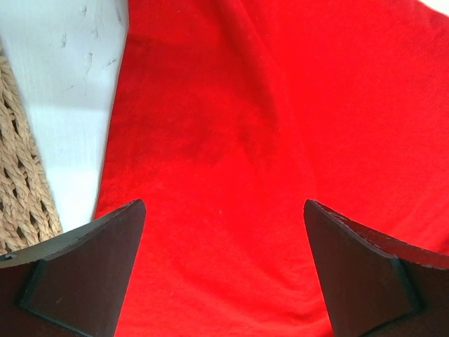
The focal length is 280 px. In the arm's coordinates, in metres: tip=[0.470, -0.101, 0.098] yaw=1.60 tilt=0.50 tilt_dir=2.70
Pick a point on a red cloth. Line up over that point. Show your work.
Red cloth: at (256, 107)
Where the gripper would land: (201, 153)
Gap right in the picture: about 0.042 m
Gap up in the picture: about 0.035 m
Picture right, in the arm's axes = (cos(yaw), sin(yaw)) = (cos(1.60), sin(1.60)) = (-0.029, 1.000)
Picture up, in the arm's axes = (-sin(yaw), cos(yaw)) = (-1.000, -0.029)
Move = gap right * picture right + gap up * picture up = 0.042 * (-0.029, 1.000) + 0.035 * (-1.000, -0.029) = (-0.036, 0.041) m
Goal = tip + move = (0.470, -0.101) + (-0.036, 0.041) = (0.434, -0.060) m
Length of the move = sqrt((-0.036)^2 + 0.041^2) = 0.055 m
Lined up before the move (within 0.02 m)? 0.055 >= 0.02, so no
